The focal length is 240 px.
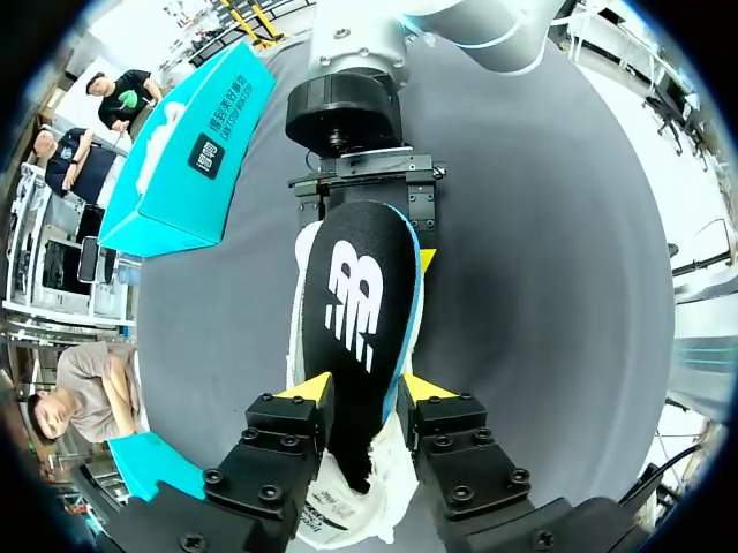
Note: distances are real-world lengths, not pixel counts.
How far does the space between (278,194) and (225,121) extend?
0.545 feet

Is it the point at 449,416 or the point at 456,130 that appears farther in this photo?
the point at 456,130

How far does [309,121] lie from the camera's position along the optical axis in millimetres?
117

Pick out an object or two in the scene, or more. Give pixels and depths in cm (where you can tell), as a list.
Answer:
- shoe (302,294)
- insole (359,312): 11.6 cm

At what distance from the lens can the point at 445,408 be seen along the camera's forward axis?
7.5cm

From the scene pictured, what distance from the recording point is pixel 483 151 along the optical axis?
224 mm

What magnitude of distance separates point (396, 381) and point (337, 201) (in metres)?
0.206

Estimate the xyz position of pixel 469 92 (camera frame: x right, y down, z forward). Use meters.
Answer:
(0.143, -0.264, 0.240)

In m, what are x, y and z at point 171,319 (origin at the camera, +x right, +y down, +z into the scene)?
(-0.333, 0.064, 0.312)

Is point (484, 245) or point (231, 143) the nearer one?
point (484, 245)

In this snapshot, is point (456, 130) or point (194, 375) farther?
point (194, 375)

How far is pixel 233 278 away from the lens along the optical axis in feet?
0.920

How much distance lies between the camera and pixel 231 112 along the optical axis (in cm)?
26.7

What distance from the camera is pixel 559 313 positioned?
181mm

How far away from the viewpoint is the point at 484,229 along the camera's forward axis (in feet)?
0.699

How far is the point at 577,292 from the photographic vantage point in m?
0.178

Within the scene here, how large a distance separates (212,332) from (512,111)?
1.653 ft

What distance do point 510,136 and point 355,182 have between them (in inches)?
8.03
